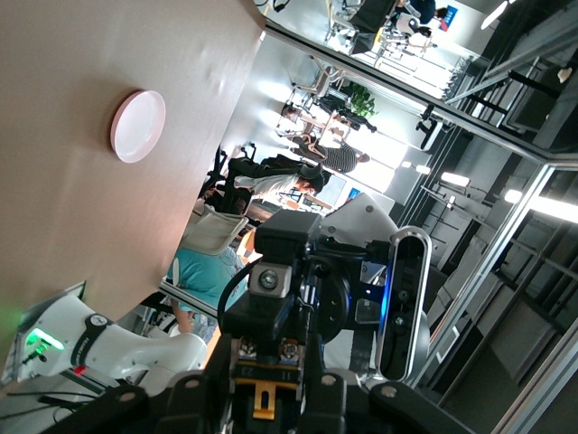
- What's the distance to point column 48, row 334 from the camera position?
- ~82.2 centimeters
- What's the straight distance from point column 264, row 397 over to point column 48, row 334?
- ~92.2 centimeters
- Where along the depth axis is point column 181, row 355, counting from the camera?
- ~86.9 centimeters
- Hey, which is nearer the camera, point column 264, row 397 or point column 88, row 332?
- Point column 264, row 397
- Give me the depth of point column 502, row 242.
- ~127.8 centimeters
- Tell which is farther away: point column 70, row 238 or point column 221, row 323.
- Point column 70, row 238
